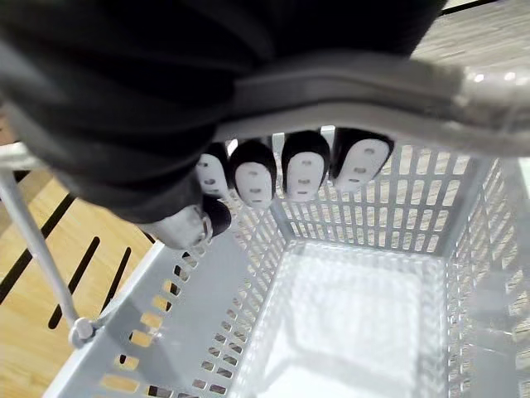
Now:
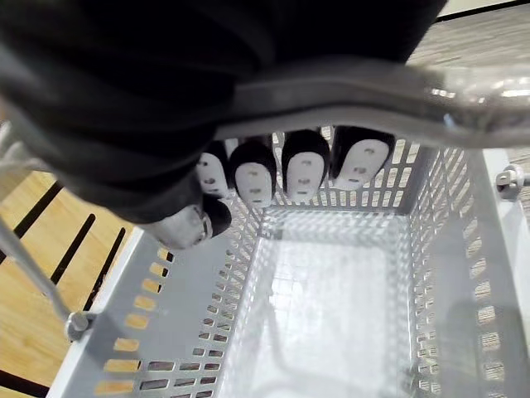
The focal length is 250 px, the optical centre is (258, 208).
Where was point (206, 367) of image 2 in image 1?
out of view
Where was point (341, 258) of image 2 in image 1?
[358, 280]
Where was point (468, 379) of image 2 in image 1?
out of view
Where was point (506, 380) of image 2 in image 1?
out of view
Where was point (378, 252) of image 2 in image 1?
[398, 273]
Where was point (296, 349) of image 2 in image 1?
[317, 382]
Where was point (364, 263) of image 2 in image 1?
[384, 285]
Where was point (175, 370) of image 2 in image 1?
out of view
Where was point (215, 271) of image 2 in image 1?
[228, 304]
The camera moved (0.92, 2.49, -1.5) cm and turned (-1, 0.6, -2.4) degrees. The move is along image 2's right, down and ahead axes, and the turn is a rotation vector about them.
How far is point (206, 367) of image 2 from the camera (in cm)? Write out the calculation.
Same point in image 1: out of view, so can't triangulate
Estimated depth ~ 26.7 cm
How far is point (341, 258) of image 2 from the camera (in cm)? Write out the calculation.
Same point in image 1: (358, 280)
Lens distortion: small
Corrected for the turn = (358, 280) rotated by (1, -0.6, 2.4) degrees = (352, 279)
Parallax in y = 279 - 258 = 21 px
Pixels from centre = 279 - 208 = 71 px
Depth = (focal length * move down - pixels from centre * move ahead) / parallax = (250 * 2.49 - 71 * (-1.5)) / 21 = (622.5 - (-106.5)) / 21 = 729 / 21 = 34.7 cm
